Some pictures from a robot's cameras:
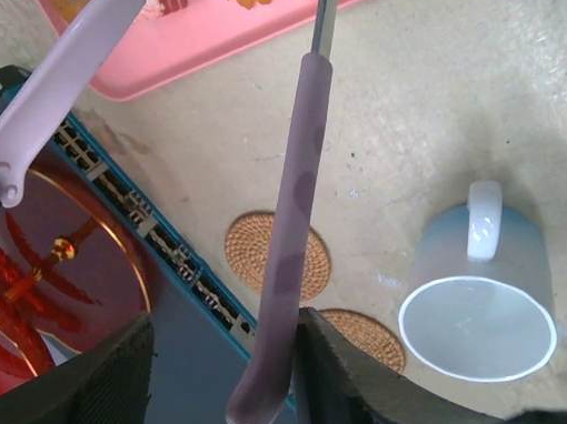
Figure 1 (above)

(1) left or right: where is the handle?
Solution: Right.
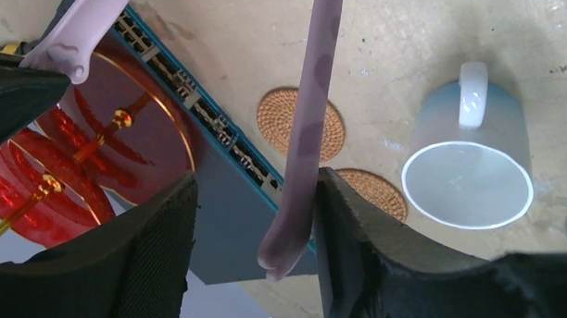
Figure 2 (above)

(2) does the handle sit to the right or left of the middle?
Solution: Right.
